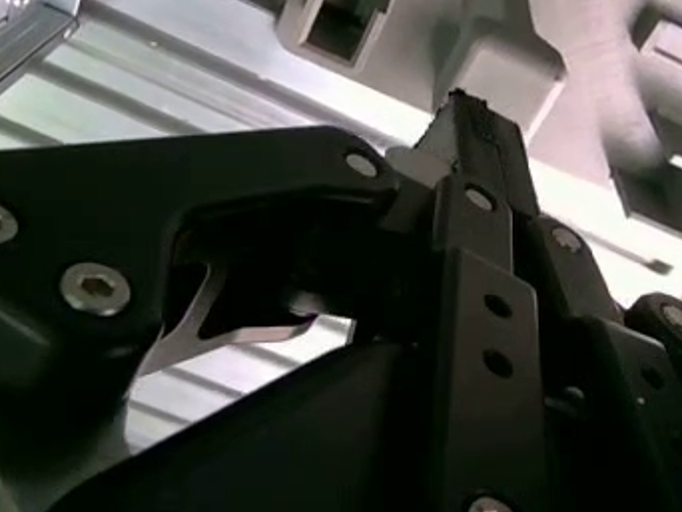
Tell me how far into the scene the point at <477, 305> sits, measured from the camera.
9.4 centimetres, roughly.

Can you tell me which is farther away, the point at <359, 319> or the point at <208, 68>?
I'd go with the point at <208, 68>.

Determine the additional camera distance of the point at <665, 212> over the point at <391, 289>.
Just about 23.1 centimetres.

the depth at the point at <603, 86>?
34.1 centimetres, roughly.

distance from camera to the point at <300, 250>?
The depth is 11.6 centimetres.

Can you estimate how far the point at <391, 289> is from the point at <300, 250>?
Approximately 1.5 centimetres.

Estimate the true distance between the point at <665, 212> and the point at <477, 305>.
I get 28.7 centimetres.

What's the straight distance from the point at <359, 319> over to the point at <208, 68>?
Close to 27.6 centimetres.

